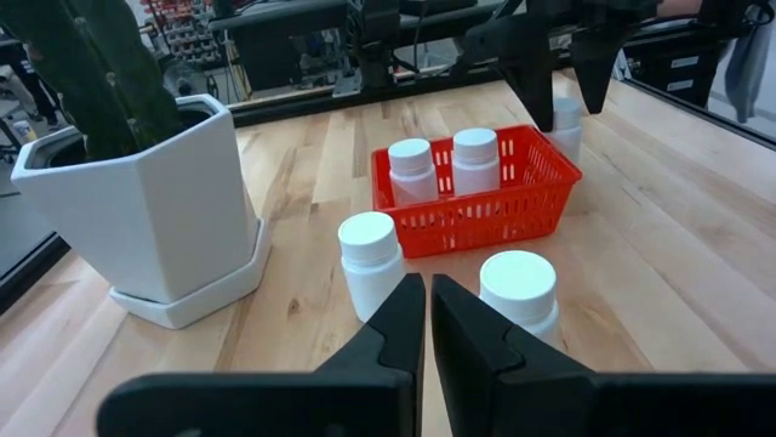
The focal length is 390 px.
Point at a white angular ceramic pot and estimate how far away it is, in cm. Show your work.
Pixel: (149, 210)
Opposite edges: (69, 245), (245, 190)
Apparent size = sqrt((245 - 69)^2 + (245 - 190)^2) = 184 px
Real size ≈ 13.2 cm
Depth = focal length * real size / apparent size = 390 * 13.2 / 184 = 28.0 cm
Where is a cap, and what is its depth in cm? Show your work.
Pixel: (518, 277)
Opposite edges: (480, 287), (554, 287)
Apparent size = 554 - 480 = 74 px
Real size ≈ 3.6 cm
Depth = focal length * real size / apparent size = 390 * 3.6 / 74 = 19.0 cm
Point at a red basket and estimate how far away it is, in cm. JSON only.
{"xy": [449, 225], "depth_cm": 31.2}
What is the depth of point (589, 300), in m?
0.264
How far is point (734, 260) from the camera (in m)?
0.269
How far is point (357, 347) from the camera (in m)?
0.065
